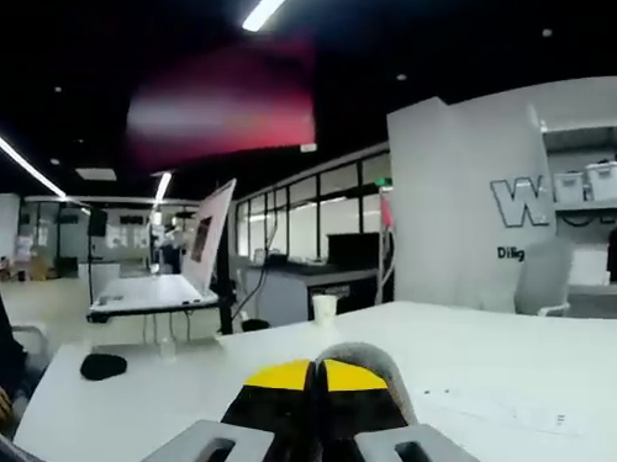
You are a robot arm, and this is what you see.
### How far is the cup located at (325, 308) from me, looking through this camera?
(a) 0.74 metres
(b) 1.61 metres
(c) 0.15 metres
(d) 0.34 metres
a

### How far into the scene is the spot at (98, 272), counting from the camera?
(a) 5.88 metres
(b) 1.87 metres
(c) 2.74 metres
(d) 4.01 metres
c

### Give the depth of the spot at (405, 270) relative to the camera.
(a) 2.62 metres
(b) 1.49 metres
a

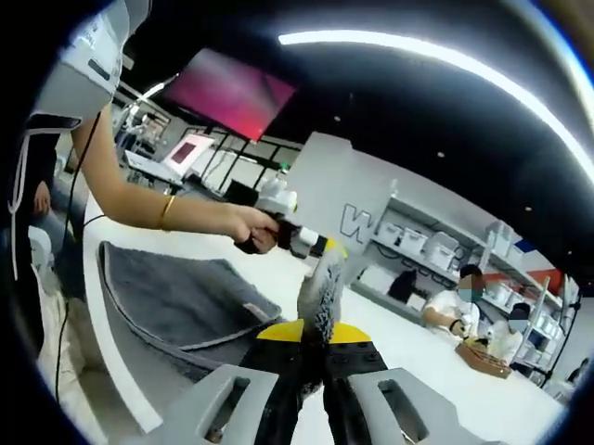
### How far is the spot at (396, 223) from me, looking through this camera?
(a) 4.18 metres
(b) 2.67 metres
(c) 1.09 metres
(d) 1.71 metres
b

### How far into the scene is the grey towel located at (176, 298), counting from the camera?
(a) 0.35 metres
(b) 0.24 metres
b

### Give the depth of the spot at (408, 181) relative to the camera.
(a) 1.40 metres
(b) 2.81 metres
b

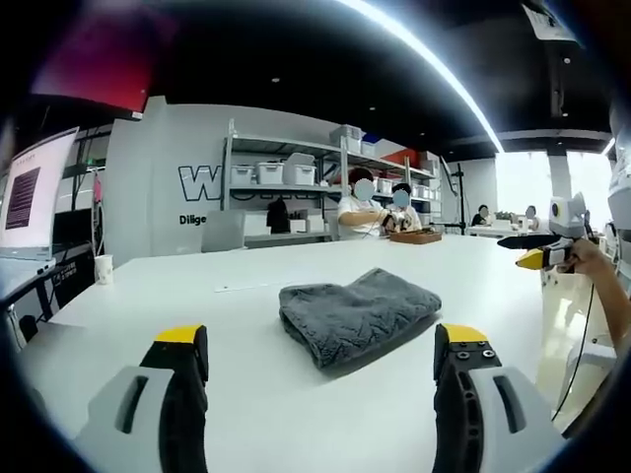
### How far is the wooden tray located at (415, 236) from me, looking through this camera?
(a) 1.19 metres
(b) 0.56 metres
a

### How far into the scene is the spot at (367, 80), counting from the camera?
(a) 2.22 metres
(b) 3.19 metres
a

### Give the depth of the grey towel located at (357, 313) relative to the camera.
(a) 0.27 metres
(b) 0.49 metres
a

